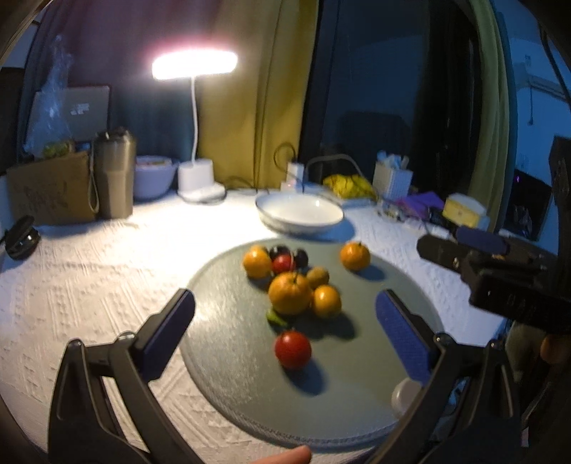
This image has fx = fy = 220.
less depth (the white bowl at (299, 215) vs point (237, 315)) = point (237, 315)
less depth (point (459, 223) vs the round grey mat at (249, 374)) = round grey mat at (249, 374)
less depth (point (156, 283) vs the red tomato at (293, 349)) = red tomato at (293, 349)
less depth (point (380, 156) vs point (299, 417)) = point (299, 417)
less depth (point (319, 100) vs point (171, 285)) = point (171, 285)
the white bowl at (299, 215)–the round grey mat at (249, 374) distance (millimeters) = 349
